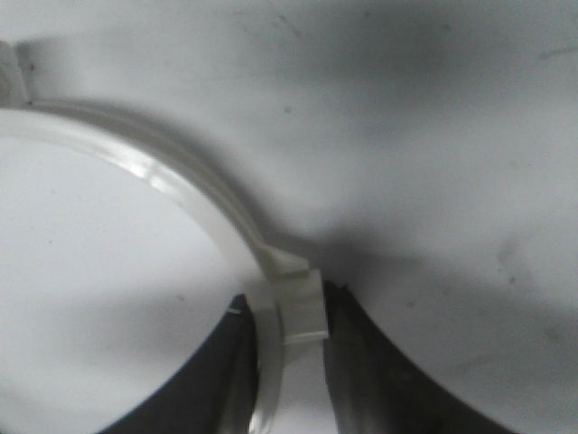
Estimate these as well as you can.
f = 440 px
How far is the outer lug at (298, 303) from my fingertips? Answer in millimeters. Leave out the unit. 8
